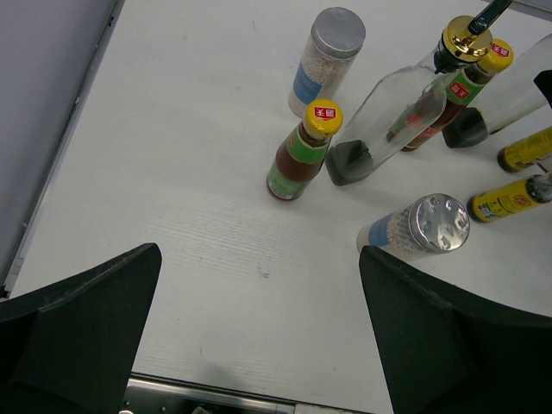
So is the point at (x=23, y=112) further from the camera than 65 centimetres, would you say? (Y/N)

N

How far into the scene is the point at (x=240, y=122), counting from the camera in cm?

I'd estimate 47 centimetres.

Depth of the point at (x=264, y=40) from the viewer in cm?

I'd estimate 51 centimetres.

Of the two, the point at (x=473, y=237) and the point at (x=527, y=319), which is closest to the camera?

The point at (x=527, y=319), by the look of it.

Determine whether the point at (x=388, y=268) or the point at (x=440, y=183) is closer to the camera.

Going with the point at (x=388, y=268).

